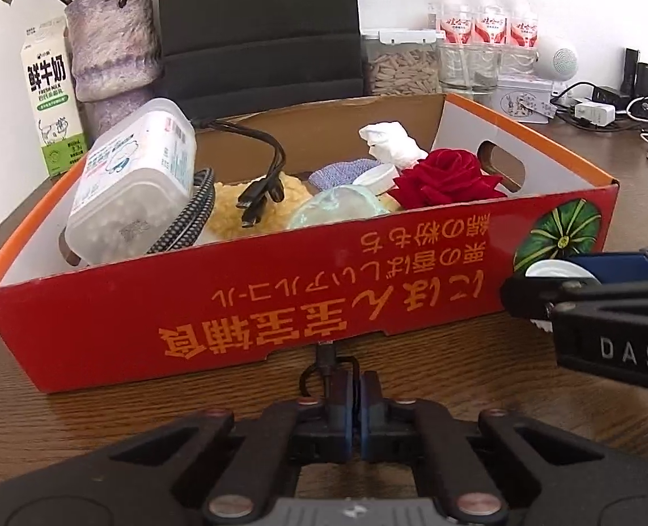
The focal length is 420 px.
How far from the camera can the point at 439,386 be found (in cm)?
17.7

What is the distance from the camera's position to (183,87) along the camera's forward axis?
49.3 centimetres

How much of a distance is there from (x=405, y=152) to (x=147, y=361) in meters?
0.189

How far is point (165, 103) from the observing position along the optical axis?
0.226 m

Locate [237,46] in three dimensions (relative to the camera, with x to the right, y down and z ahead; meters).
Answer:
(-0.113, -0.271, 0.476)

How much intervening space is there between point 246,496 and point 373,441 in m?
0.043

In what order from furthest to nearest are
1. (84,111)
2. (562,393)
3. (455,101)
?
(84,111) → (455,101) → (562,393)

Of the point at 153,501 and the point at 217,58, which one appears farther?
the point at 217,58

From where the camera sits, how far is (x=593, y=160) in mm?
406

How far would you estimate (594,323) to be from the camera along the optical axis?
0.097 meters

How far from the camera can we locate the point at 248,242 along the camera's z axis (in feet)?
0.517

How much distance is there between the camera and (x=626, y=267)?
15.8 centimetres

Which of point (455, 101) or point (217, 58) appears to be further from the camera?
point (217, 58)

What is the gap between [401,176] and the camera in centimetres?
23.4

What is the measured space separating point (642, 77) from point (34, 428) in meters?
0.967

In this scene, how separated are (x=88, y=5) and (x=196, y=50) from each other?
0.165 meters

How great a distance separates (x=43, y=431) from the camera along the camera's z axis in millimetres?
167

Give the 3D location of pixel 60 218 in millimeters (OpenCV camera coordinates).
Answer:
(-168, -29, 231)

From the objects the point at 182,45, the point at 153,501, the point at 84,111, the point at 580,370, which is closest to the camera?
the point at 153,501

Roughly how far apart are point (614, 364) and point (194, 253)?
5.72 inches

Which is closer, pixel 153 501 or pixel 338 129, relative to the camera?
pixel 153 501

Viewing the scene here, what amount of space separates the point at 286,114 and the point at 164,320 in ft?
0.820

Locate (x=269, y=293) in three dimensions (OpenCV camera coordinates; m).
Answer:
(-0.022, 0.013, 0.173)
